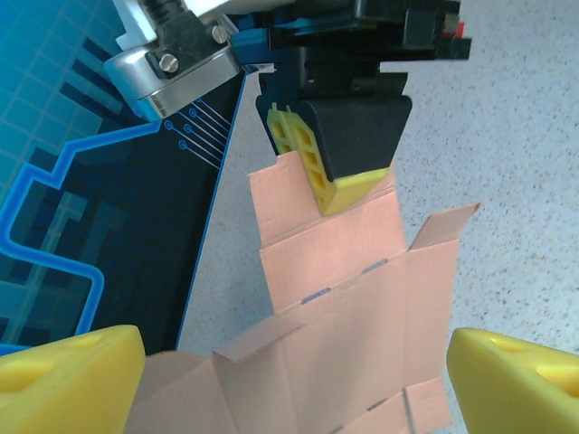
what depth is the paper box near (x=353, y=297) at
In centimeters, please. Looks like 22.0 cm.
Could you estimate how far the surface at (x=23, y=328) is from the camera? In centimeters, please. Somewhere near 43.6 cm.
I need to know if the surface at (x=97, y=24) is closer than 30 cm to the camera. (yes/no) no
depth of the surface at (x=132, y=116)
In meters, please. Its depth is about 0.582 m.
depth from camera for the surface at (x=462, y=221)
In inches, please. 8.6 in or so.
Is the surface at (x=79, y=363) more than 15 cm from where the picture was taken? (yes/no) no
